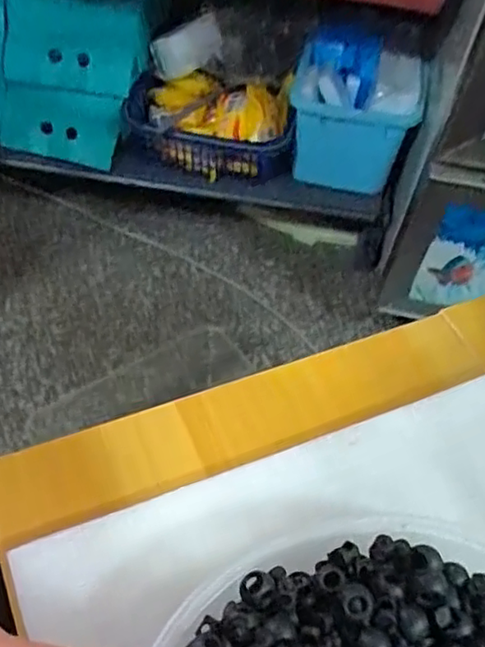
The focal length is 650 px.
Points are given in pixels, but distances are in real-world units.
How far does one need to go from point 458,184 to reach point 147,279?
53.6 centimetres

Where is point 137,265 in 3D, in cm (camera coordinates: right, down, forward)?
(-19.4, -10.1, 120.7)

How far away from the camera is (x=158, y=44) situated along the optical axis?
4.187 ft

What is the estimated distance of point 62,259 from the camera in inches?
48.61

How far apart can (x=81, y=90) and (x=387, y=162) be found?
546 mm

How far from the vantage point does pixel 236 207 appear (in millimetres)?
1327

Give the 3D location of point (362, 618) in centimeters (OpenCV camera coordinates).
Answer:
(5.0, 12.4, 26.4)

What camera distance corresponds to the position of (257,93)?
1.198 m

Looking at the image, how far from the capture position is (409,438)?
373 mm

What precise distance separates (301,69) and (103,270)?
50.5cm

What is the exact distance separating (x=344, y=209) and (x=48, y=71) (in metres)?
0.571

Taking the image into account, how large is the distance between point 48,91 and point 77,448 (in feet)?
3.244

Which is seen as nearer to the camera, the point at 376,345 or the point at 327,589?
the point at 327,589

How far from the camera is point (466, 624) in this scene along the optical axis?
0.275 meters

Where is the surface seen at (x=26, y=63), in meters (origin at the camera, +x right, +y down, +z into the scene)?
(-0.374, -0.441, 1.163)

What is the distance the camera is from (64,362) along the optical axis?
1.063 meters

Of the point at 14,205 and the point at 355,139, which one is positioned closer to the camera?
the point at 355,139

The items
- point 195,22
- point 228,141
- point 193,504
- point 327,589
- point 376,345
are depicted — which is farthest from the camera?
point 195,22

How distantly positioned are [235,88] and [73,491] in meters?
0.997

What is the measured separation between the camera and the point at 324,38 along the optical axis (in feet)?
4.274

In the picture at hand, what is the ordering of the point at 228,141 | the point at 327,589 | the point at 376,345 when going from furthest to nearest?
the point at 228,141
the point at 376,345
the point at 327,589

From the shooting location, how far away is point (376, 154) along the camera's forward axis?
1.175 meters

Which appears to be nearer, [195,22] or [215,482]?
[215,482]
